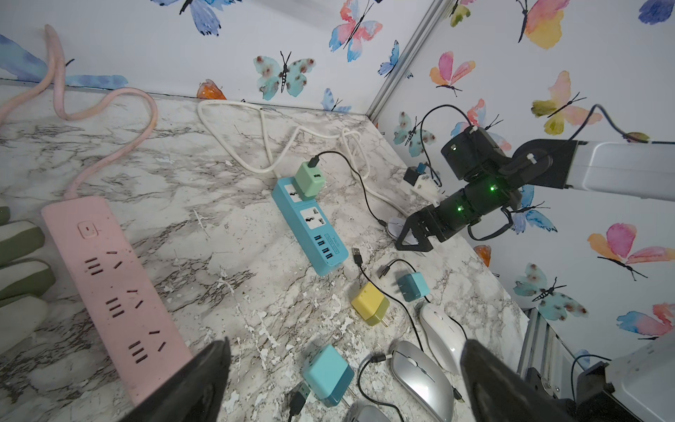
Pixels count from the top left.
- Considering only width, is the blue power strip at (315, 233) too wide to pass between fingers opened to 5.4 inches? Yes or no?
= No.
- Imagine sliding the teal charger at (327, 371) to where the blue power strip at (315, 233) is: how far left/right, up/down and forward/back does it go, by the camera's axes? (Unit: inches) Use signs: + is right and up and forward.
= -0.9, 5.3, 3.8
